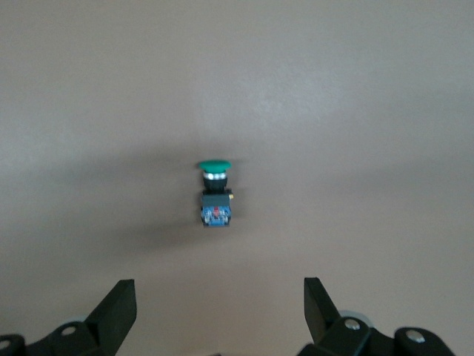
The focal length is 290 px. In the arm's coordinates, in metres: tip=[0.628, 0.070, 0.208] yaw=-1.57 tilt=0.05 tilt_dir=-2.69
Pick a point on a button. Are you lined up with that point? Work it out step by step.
Button: pixel (215, 194)
Going straight down, the gripper lands at: (225, 203)
Gap right in the picture ≈ -0.011 m
Gap up in the picture ≈ 0.011 m
Picture right, in the arm's axes = (cos(yaw), sin(yaw)) = (cos(-1.57), sin(-1.57)) = (0.001, -1.000)
Picture up, in the arm's axes = (-sin(yaw), cos(yaw)) = (1.000, 0.001)
Move = gap right * picture right + gap up * picture up = -0.011 * (0.001, -1.000) + 0.011 * (1.000, 0.001) = (0.011, 0.011) m
New position = tip + move = (0.628, 0.070) + (0.011, 0.011) = (0.639, 0.081) m
Distance to move = sqrt(0.011^2 + 0.011^2) = 0.016 m
Lined up (within 0.02 m)? 0.016 < 0.02, so yes
